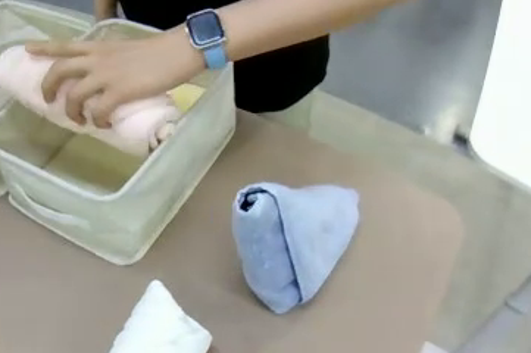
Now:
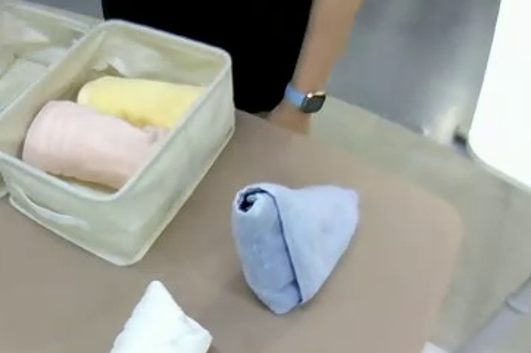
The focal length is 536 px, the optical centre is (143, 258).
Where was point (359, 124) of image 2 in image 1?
[359, 123]
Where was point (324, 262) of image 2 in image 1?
[324, 262]
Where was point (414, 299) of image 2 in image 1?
[414, 299]
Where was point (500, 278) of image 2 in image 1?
[500, 278]
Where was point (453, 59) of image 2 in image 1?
[453, 58]
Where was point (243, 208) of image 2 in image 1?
[244, 207]
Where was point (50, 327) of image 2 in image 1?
[50, 326]
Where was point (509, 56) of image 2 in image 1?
[510, 56]
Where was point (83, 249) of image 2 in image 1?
[82, 248]
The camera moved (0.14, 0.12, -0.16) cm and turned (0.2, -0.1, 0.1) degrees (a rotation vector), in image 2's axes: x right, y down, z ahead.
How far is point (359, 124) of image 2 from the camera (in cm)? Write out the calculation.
Same point in image 1: (359, 123)
Lens distortion: too large to triangulate
Depth ~ 192.5 cm
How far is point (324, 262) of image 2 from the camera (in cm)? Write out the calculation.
Same point in image 1: (324, 262)
Lens distortion: too large to triangulate
Depth ~ 58.9 cm
